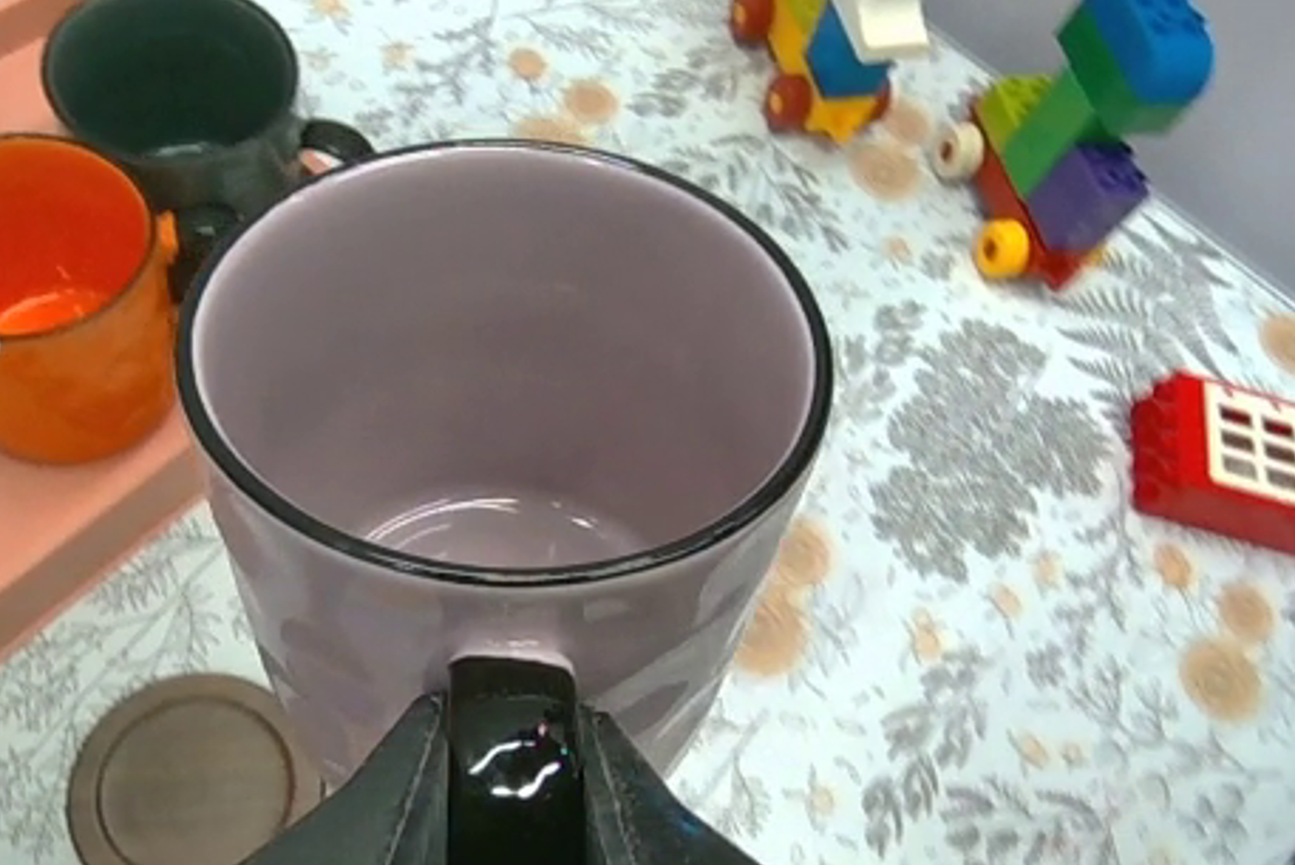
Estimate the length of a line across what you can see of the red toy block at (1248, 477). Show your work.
Actual size: about 6.8 cm
Edges: (1233, 536), (1270, 399)
Apparent size = sqrt((1270 - 1233)^2 + (536 - 399)^2) = 142 px
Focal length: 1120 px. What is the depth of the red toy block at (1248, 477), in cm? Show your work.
Distance from the camera = focal length * actual size / apparent size = 1120 * 6.8 / 142 = 53.6 cm
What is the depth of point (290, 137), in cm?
41.4
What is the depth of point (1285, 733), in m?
0.494
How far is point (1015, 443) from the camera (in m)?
0.531
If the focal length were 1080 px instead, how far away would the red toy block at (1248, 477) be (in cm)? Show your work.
Distance from the camera = focal length * actual size / apparent size = 1080 * 6.8 / 142 = 51.7 cm
